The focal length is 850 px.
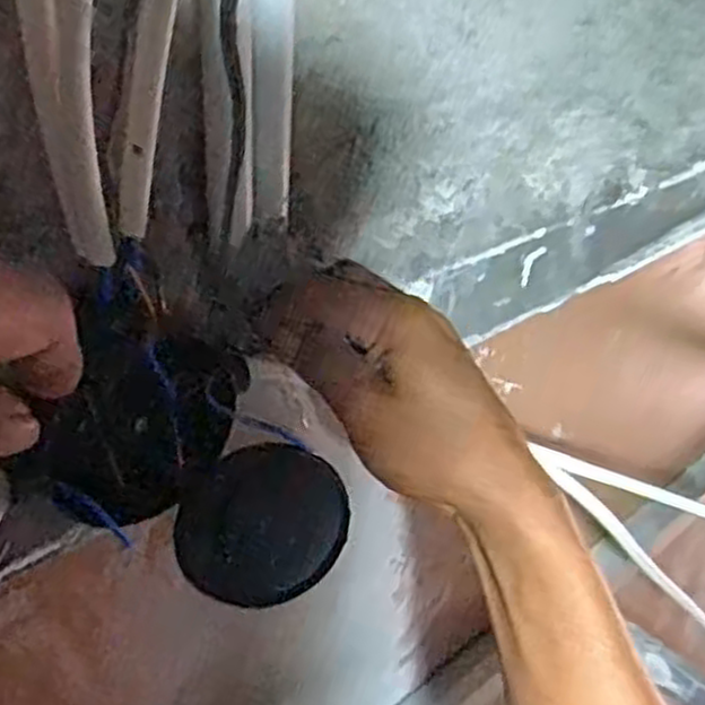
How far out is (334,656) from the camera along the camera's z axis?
572mm

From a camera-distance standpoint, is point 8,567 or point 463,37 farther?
point 463,37

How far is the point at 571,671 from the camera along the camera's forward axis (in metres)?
0.32

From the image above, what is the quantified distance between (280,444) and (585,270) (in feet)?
0.94

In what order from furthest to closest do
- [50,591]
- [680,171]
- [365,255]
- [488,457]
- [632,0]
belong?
[680,171], [632,0], [365,255], [50,591], [488,457]

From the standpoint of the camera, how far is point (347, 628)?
57.1 cm

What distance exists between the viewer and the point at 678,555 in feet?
3.37

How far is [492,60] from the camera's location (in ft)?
1.53

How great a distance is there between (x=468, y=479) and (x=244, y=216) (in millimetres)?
153

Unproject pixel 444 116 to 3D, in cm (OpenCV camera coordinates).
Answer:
(4.9, -12.4, 45.8)

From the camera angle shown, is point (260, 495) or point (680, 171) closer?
point (260, 495)

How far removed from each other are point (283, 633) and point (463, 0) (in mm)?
375

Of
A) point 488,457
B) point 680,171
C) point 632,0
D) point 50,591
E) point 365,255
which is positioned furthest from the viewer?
point 680,171

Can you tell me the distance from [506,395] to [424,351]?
9.97 inches

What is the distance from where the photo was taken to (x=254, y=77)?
35.6cm

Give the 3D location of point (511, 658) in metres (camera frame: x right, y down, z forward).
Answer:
(0.065, 0.125, 0.338)

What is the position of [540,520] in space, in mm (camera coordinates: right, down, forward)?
(74, 66, 327)

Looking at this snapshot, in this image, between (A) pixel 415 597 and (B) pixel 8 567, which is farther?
(A) pixel 415 597

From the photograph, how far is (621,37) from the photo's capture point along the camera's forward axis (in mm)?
539

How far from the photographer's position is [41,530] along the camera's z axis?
13.79 inches

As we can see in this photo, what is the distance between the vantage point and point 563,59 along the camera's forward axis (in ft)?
1.66

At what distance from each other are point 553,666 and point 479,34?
1.045 ft

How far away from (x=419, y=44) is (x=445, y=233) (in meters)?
0.10
